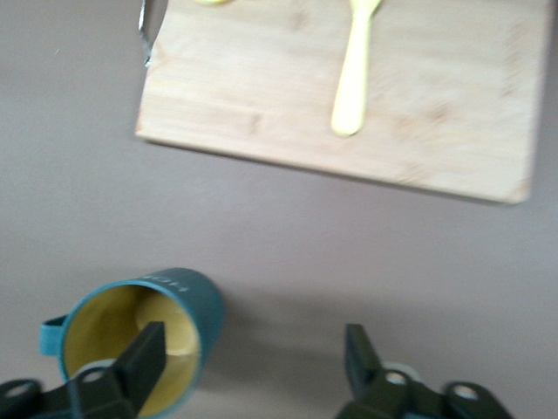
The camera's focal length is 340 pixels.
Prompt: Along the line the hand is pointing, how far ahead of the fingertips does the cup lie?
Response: around 5.6 cm

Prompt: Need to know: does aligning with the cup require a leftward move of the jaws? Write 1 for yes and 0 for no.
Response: 1

